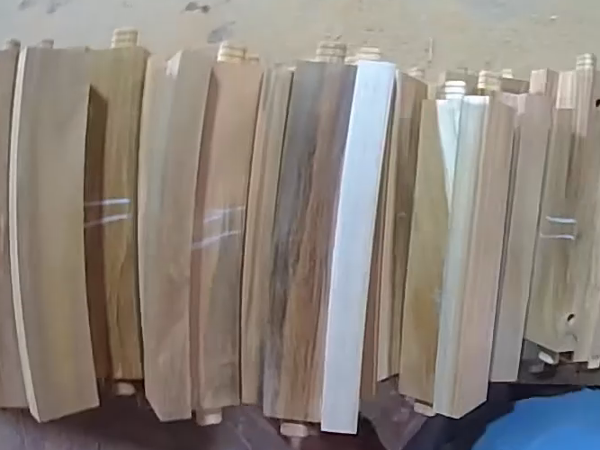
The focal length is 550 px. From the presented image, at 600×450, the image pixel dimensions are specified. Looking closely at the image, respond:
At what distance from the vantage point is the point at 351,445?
1.435ft

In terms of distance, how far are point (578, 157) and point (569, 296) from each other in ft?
0.341

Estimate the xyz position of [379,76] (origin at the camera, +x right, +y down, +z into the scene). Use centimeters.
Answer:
(4.2, -8.4, 30.4)

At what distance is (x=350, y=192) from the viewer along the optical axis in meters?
0.307

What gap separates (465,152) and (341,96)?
89mm

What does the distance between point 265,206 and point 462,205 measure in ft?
0.411

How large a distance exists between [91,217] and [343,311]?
18.2cm

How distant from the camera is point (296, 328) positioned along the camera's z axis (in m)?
0.327

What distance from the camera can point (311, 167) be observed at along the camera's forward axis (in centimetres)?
32.5

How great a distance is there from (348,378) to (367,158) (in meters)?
0.125

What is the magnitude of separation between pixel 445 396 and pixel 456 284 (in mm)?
79

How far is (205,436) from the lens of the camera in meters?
1.599

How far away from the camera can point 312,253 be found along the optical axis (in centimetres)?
32.4

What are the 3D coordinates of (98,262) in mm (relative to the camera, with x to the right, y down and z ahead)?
(-137, 21, 354)

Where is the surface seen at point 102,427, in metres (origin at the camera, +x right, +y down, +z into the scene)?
(-0.716, 0.643, 1.719)

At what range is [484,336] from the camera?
14.36 inches

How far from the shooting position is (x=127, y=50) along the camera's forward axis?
34.2 cm

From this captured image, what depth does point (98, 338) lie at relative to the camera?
1.159 feet
